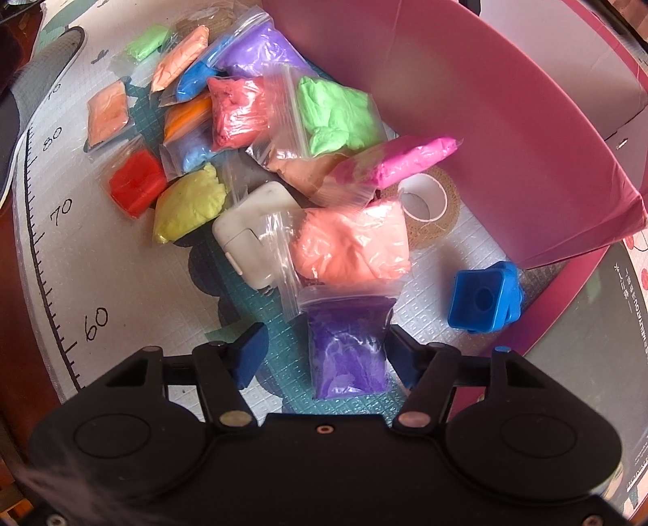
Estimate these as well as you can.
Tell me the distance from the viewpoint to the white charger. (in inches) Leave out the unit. 5.6
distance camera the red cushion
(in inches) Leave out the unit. Not found
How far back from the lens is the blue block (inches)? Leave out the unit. 5.5
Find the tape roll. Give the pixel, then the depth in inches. [425, 198], 6.2 in
